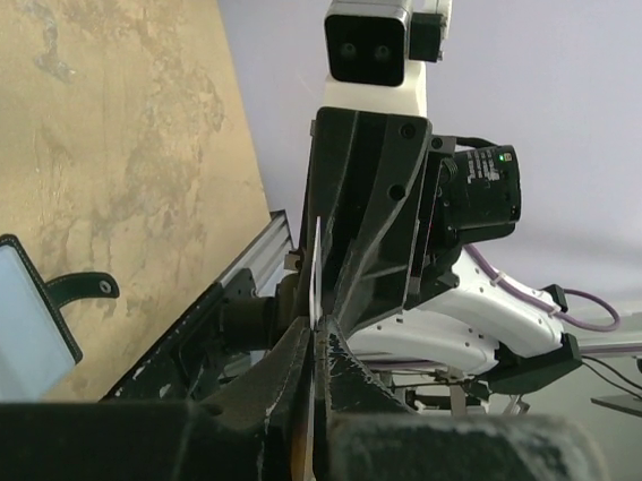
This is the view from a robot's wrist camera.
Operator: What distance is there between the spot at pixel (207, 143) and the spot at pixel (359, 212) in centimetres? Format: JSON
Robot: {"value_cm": 39.6}
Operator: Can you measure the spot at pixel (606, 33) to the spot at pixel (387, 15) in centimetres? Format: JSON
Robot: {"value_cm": 57.5}
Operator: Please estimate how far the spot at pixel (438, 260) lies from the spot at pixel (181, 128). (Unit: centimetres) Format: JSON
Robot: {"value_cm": 33.3}
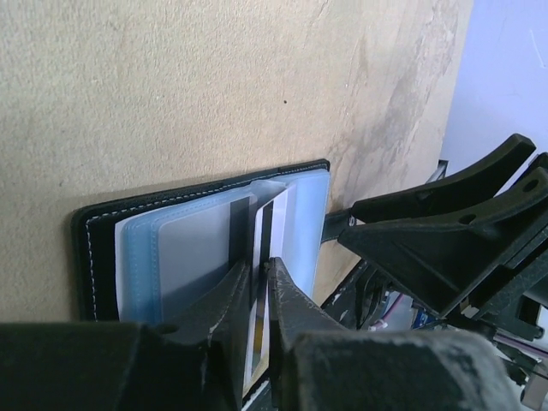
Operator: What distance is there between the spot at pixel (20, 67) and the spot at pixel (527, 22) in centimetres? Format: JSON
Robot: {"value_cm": 62.5}
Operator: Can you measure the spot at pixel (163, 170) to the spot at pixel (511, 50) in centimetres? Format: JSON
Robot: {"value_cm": 59.0}
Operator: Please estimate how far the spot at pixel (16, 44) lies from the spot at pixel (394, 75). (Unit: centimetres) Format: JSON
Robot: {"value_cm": 27.3}
